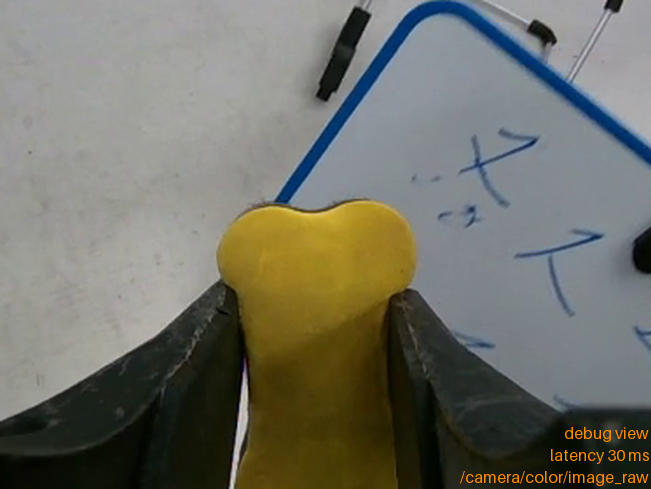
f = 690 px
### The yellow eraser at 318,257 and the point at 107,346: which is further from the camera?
The point at 107,346

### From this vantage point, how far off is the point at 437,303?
32.8cm

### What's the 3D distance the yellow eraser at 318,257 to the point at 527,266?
19.4cm

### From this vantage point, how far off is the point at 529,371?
33.3cm

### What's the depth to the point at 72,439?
7.1cm

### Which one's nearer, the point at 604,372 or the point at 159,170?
The point at 604,372

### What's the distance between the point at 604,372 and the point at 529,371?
3.5cm

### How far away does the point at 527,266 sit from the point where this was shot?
30.7cm

